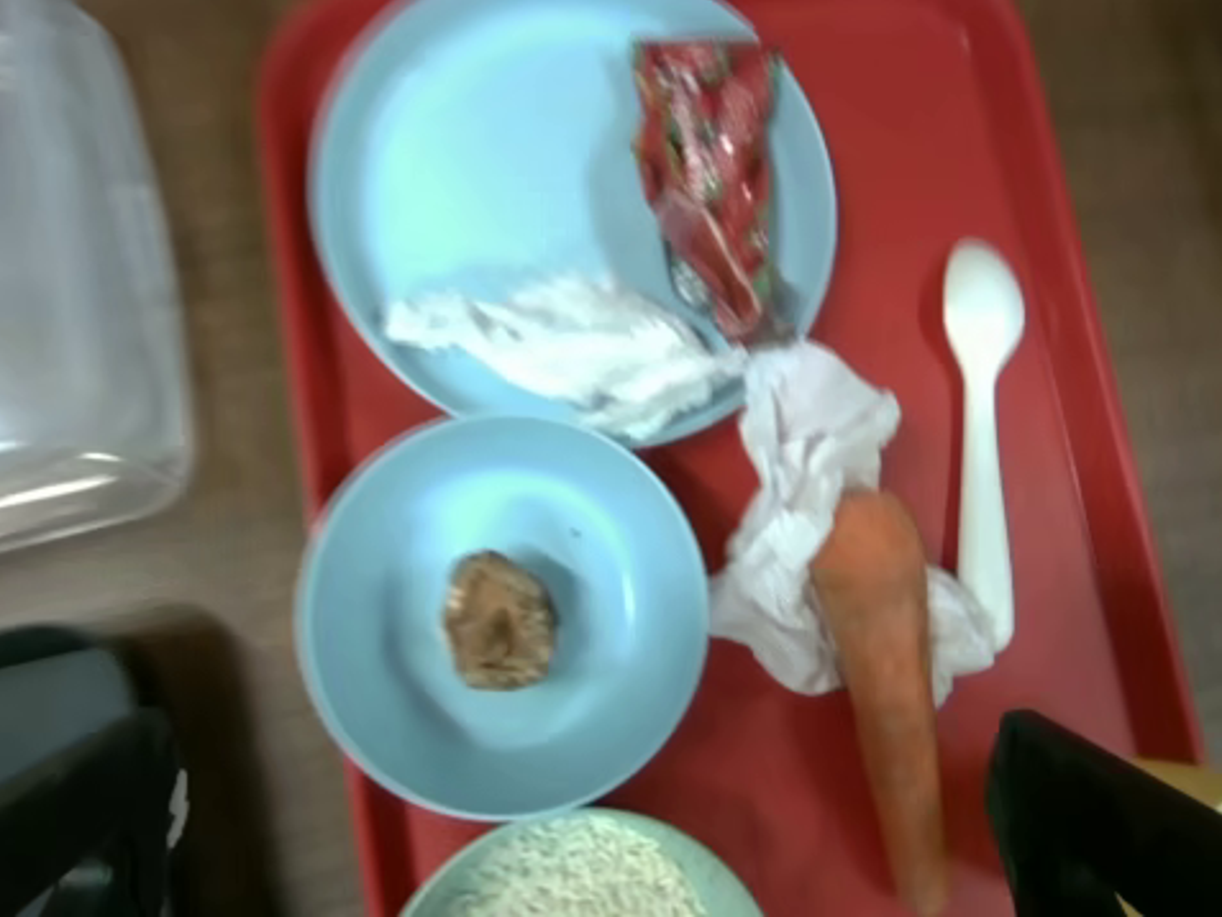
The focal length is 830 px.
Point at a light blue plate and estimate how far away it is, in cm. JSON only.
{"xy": [518, 485], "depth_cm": 28.8}
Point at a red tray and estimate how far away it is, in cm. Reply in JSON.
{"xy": [910, 62], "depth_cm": 33.7}
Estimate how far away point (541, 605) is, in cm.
26.2
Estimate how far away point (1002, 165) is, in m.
0.335
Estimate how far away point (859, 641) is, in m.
0.273
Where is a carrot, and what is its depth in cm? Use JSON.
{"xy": [872, 557], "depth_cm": 27.0}
